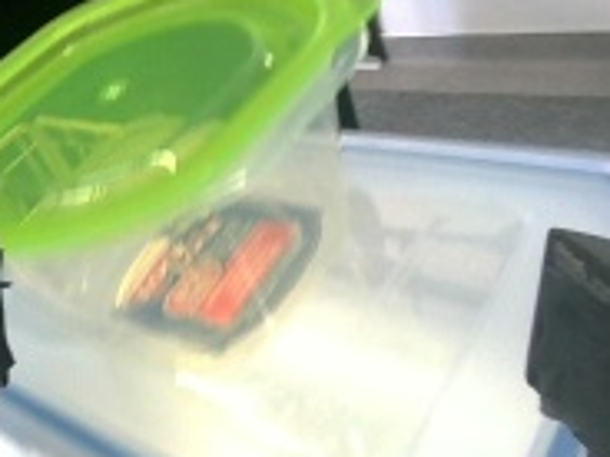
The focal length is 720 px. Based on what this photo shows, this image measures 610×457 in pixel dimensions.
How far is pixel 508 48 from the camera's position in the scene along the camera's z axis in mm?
1823

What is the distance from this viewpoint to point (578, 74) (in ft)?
5.625

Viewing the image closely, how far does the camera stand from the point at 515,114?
1.719 meters

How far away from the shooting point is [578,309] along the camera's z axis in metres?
0.089

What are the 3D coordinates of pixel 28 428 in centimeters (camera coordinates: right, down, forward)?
(-7.3, 5.3, 18.1)

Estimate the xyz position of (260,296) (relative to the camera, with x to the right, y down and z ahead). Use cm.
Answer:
(-1.2, 1.7, 18.4)

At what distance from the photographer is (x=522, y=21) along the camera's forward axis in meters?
1.768

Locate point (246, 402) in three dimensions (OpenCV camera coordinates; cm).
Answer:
(-1.4, 3.9, 16.2)

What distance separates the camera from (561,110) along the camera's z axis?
1678 mm

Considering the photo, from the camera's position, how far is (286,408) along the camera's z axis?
0.158m

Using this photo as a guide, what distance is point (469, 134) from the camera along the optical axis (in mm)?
1720

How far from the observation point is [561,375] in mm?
93
